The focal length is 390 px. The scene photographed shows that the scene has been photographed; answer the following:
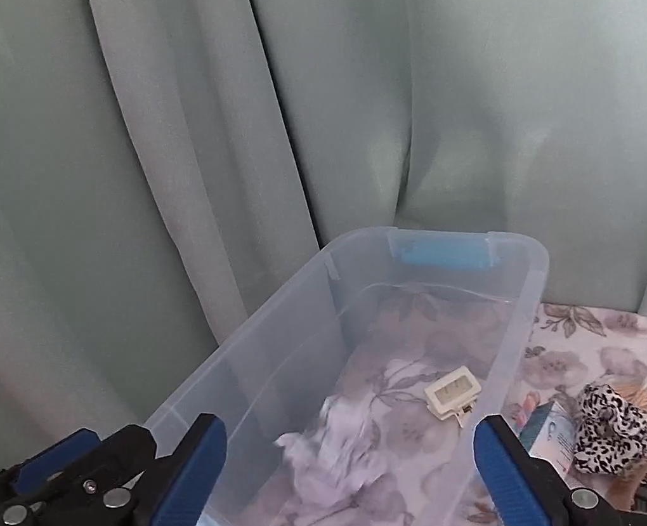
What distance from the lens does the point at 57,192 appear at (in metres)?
0.29

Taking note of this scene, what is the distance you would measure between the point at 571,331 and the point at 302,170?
0.35 m

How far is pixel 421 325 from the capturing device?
1.287ft

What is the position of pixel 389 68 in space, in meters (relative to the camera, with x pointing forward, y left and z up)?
(0.343, -0.061, 0.191)

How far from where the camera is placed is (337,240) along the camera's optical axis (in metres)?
0.39

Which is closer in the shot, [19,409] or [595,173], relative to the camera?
[19,409]

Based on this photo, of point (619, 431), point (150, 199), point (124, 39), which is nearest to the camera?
point (619, 431)

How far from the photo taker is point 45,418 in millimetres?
231

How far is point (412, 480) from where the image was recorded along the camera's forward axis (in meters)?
0.31

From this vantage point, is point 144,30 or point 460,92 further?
point 460,92

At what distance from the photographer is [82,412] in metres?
0.25

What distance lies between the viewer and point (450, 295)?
360mm

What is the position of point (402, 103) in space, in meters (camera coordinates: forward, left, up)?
(0.362, -0.076, 0.160)

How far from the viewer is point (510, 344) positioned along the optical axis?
0.20 m

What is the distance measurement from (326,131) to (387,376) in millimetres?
265

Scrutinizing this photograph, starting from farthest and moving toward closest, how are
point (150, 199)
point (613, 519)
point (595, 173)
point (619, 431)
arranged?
1. point (150, 199)
2. point (595, 173)
3. point (619, 431)
4. point (613, 519)

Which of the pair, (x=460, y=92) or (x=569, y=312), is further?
(x=569, y=312)

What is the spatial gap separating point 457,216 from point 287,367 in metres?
0.23

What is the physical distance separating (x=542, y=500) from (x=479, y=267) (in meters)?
0.28

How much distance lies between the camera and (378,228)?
386 mm

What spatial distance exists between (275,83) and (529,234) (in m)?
0.30

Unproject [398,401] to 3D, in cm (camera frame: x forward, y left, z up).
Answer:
(38.0, -7.7, -14.2)

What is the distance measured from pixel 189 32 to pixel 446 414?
0.43 metres
